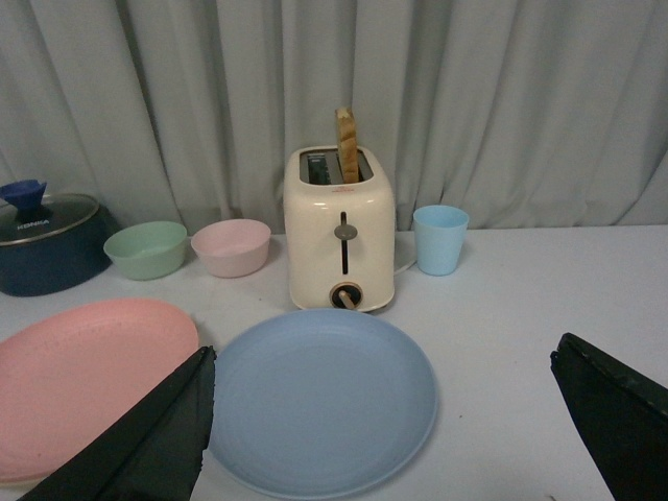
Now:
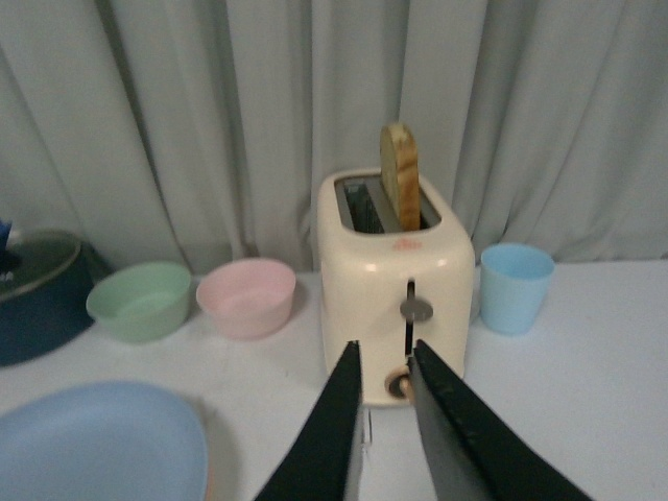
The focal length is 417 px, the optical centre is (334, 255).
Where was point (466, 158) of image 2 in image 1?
[405, 138]
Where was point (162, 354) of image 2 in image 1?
[163, 287]
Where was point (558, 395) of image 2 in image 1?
[464, 313]
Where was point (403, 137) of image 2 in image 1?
[345, 115]
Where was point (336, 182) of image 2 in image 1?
[302, 153]
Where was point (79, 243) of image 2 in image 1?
[98, 204]
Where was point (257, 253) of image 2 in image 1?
[241, 215]
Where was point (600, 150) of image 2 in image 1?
[510, 133]
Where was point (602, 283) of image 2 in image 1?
[520, 242]
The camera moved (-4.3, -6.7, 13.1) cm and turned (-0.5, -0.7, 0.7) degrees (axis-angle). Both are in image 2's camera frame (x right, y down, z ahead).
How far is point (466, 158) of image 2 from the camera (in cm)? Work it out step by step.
In image 1: (405, 138)
Lens distortion: small
Without the rotation = (405, 138) rotated by (0.5, 0.7, -0.7) degrees = (409, 133)
Shift in x = 409 - 466 = -57 px
Pixels from centre = 409 - 334 = 75 px
Depth = (focal length · move right - pixels from centre · move ahead) / shift = (417 · (-4.3) - 75 · 13.1) / (-57) = (-1793.1 - 982.5) / (-57) = -2775.6 / (-57) = 48.7 cm
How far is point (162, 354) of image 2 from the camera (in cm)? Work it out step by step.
In image 1: (163, 287)
Lens distortion: small
Without the rotation = (163, 287) rotated by (0.5, 0.7, -0.7) degrees = (169, 285)
Shift in y = 285 - 354 = -69 px
Pixels from centre = 285 - 255 = 30 px
Depth = (focal length · move down - pixels from centre · move ahead) / shift = (417 · (-6.7) - 30 · 13.1) / (-69) = (-2793.9 - 393) / (-69) = -3186.9 / (-69) = 46.2 cm
